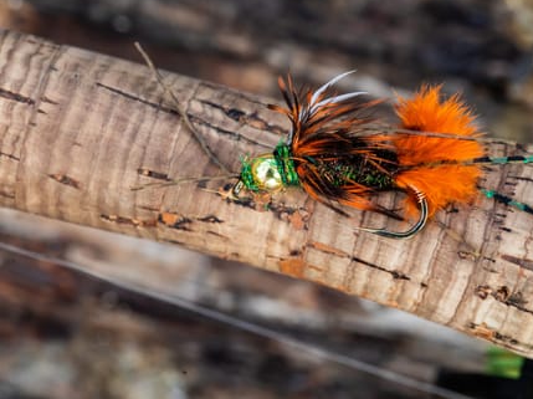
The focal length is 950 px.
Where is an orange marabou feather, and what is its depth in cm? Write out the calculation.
Location: (436, 149)
Opposite edges: (429, 86), (441, 208)
Size in pixels = √((441 − 429)² + (208 − 86)²) = 123 px
True size ≈ 1.5 cm
Distance = focal length × true size ÷ size in pixels = 950 × 1.5 ÷ 123 = 11.6 cm
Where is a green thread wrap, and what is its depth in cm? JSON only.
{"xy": [286, 165], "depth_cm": 11.9}
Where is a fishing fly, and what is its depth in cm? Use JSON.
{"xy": [384, 157], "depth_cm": 11.9}
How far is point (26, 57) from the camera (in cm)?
12.5
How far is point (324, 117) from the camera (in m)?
0.12
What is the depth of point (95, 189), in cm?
12.3
